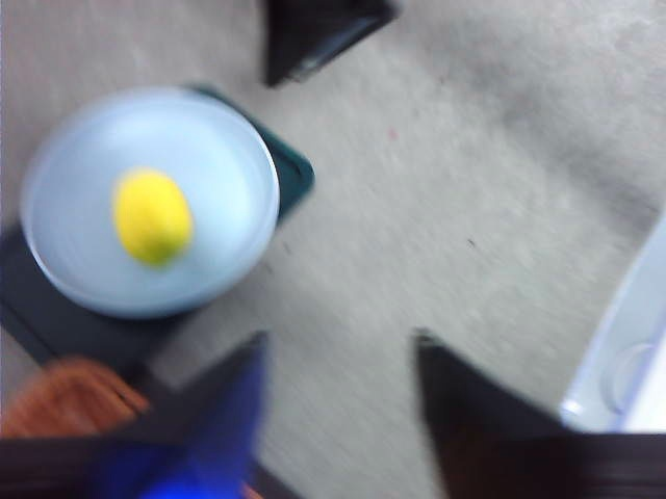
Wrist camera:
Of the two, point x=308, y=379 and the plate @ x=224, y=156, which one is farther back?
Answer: the plate @ x=224, y=156
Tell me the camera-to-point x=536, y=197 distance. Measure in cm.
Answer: 45.4 cm
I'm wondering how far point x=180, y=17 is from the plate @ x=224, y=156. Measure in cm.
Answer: 19.9 cm
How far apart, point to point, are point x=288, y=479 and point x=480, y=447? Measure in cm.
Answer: 28.9 cm
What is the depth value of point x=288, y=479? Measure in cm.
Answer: 33.9 cm
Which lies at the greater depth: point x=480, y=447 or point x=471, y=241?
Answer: point x=471, y=241
